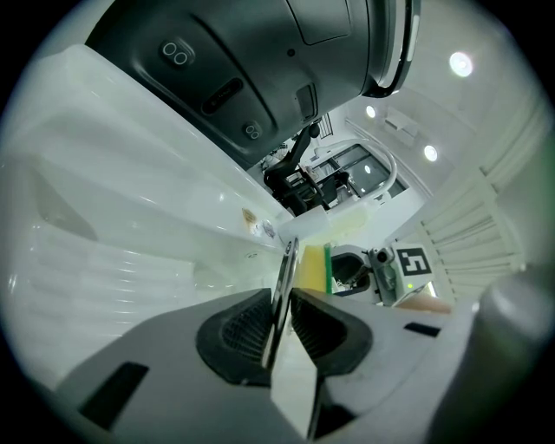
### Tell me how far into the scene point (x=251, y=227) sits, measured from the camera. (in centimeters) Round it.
The camera is 20 centimeters from point (x=251, y=227).

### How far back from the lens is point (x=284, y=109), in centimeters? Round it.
About 26 centimeters.

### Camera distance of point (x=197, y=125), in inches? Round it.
I'd say 8 inches.

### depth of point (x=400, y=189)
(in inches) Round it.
It's about 144 inches away.

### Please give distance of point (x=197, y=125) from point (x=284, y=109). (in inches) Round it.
The distance is about 8 inches.

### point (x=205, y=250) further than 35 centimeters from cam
no

